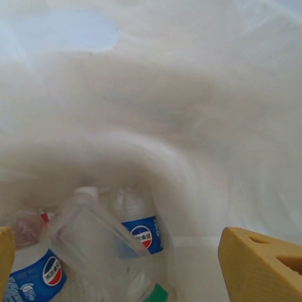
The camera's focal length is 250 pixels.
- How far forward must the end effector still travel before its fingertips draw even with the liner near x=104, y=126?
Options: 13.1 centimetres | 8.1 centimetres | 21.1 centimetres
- 13.1 centimetres
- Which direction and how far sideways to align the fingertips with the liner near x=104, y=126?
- Left by 1.2 centimetres.
